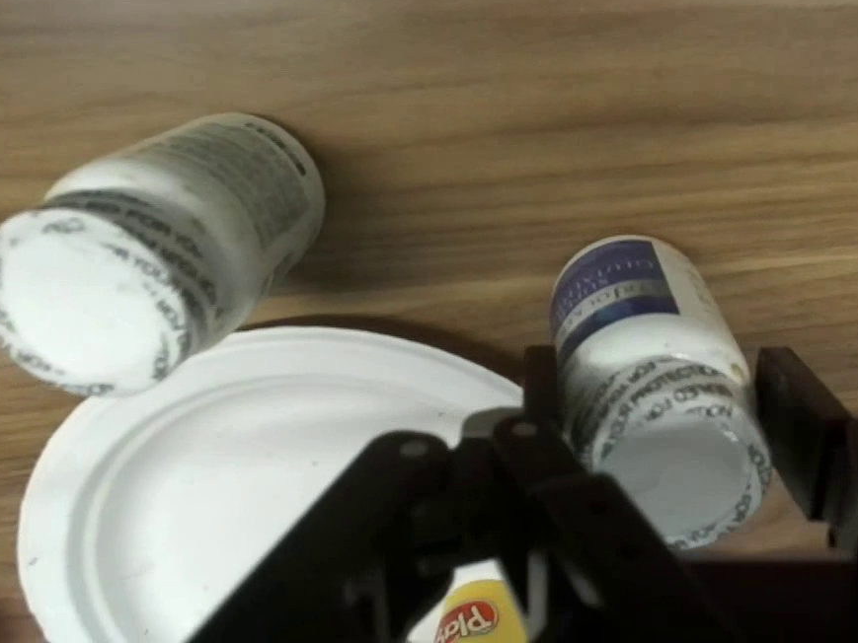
With x growing to the right, is centre_x minus the white plate at (185, 468)'s x less than zero? Answer in JSON. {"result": "no"}
Which way, right or left, is the correct direction to pan the camera to centre the white plate at (185, 468)? Answer in JSON. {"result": "left"}
If the centre marker had to be moved to sit on the white bottle at (123, 274), should the marker go right or left? Answer in JSON. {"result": "left"}
